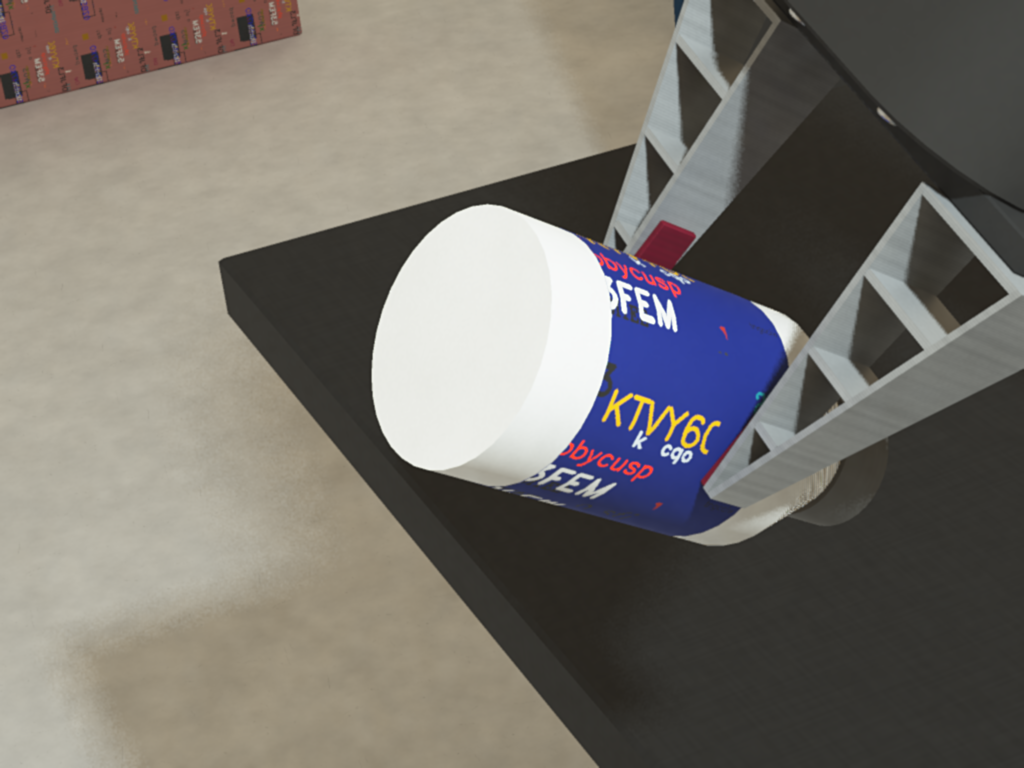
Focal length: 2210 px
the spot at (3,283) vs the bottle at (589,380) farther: spot at (3,283)
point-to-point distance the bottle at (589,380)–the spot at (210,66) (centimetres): 333
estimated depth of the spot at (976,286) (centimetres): 88
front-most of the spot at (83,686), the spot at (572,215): spot at (572,215)
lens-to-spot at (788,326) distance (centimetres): 45
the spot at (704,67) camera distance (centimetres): 45
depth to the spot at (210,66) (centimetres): 365
